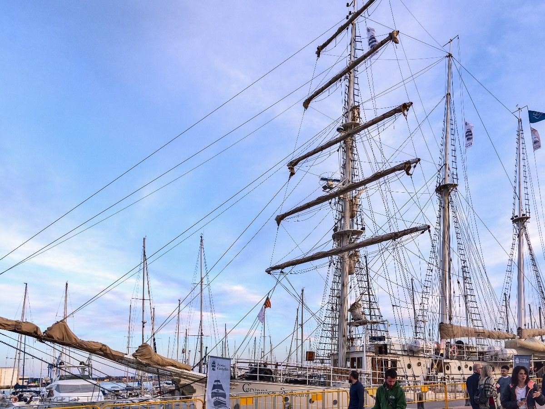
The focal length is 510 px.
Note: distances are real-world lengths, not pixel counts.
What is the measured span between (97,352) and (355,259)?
20.2 m

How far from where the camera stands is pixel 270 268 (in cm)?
3189

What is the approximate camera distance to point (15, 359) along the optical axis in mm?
58281

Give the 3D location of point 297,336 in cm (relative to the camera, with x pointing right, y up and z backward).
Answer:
(285, -1512, -5841)

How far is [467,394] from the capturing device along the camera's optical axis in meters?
22.1

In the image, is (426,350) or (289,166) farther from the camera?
(289,166)

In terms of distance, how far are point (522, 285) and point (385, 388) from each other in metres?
43.0

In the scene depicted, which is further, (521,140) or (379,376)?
(521,140)

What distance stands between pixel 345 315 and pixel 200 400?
17.7 metres

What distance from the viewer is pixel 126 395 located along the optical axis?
1911 centimetres

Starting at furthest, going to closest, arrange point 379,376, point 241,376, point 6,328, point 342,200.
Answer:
point 342,200
point 379,376
point 241,376
point 6,328

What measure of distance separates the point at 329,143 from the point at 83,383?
20408 mm

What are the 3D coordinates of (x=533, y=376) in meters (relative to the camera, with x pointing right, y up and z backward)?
(16.30, -10.72, -31.67)

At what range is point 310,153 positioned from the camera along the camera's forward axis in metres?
34.2

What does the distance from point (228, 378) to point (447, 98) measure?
38898 mm

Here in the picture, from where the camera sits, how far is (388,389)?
829 centimetres

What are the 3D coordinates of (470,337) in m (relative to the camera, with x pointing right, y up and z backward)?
(13.93, -9.34, -35.69)

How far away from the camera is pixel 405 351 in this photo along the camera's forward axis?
91.7 feet

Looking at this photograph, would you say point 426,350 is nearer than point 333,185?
Yes

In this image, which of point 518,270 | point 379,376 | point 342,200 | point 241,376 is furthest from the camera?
point 518,270

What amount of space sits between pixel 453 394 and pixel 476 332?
461 inches

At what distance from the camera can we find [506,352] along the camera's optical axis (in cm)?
3331

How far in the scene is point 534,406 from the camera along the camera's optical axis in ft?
26.1
